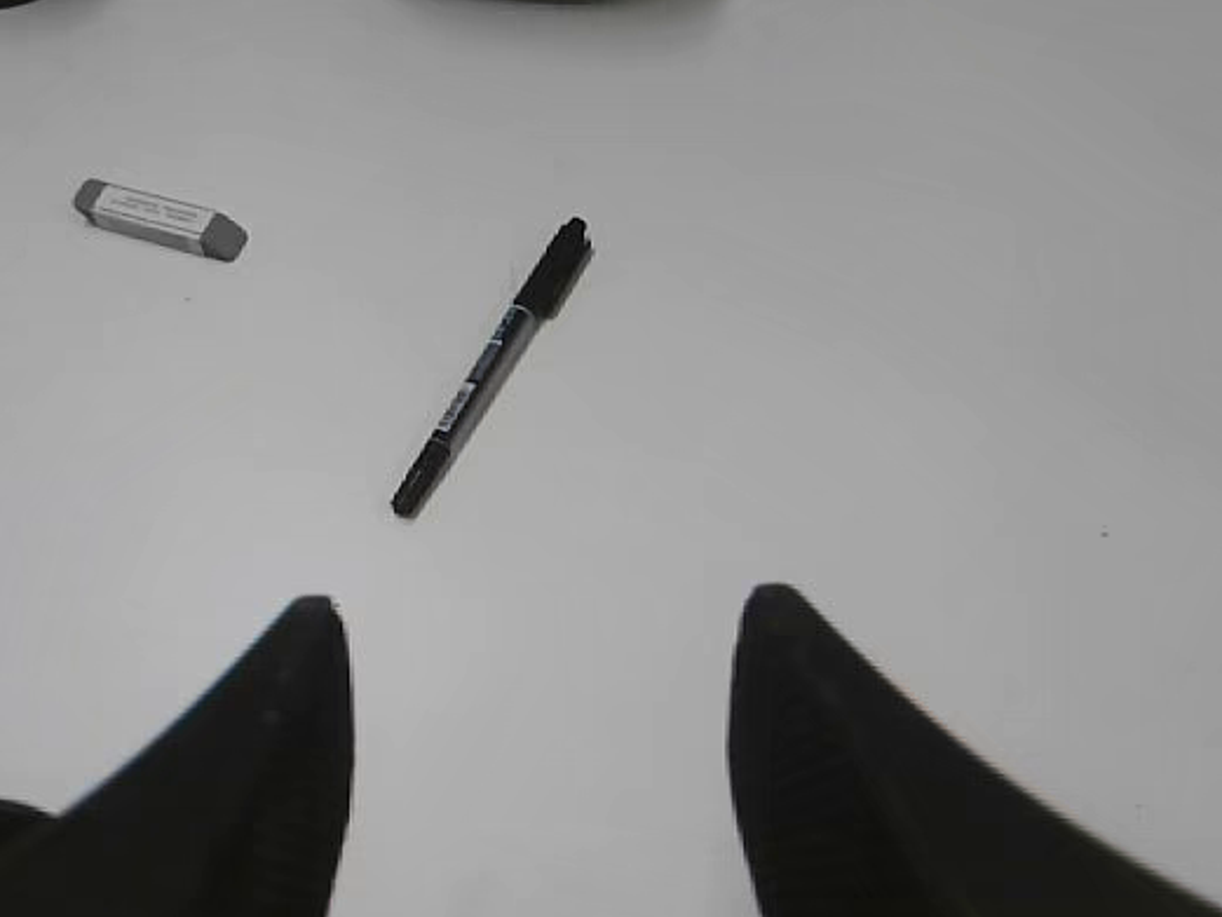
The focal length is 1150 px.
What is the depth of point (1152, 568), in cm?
38.3
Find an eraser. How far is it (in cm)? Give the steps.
Position in the image: (165, 221)
Endpoints: (76, 198), (244, 242)
Size in the image = sqrt((244 - 76)^2 + (242 - 198)^2) = 174 px
True size ≈ 6.6 cm
Depth = focal length * true size / size in the image = 1150 * 6.6 / 174 = 43.6 cm
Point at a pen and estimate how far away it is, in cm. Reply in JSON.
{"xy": [535, 303], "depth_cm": 42.3}
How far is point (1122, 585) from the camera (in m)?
0.379
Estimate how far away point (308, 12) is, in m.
0.513
